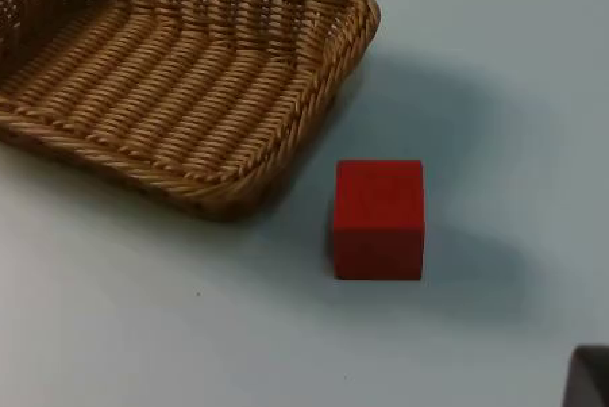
the cube at (x=380, y=217) width: 4.8 cm
the cube at (x=380, y=217) distance from viewpoint: 43.9 cm
